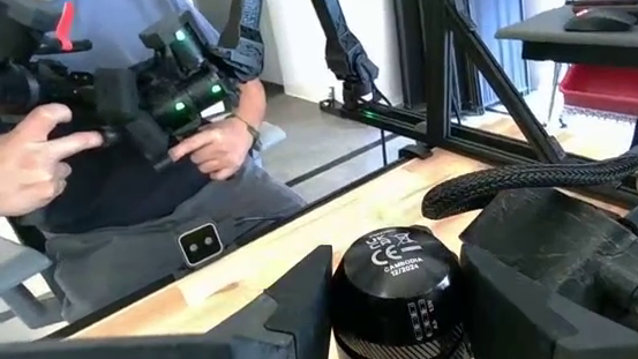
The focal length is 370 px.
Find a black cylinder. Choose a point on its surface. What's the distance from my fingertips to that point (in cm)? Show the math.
Where the fingertips would meet: at (405, 263), depth ≈ 10.9 cm
Black cylinder: at (396, 316), depth ≈ 8.2 cm
Ahead = object depth - fingertip depth = 8.2 - 10.9 = -2.7 cm
Right of the fingertips ≈ -0.5 cm
Down from the fingertips ≈ 0.7 cm
Total distance = √(ahead² + right² + down²) = √((-2.7)² + (-0.5)² + 0.7²) = 2.8 cm
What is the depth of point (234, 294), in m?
0.376
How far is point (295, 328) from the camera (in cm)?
6.4
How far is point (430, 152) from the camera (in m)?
0.595
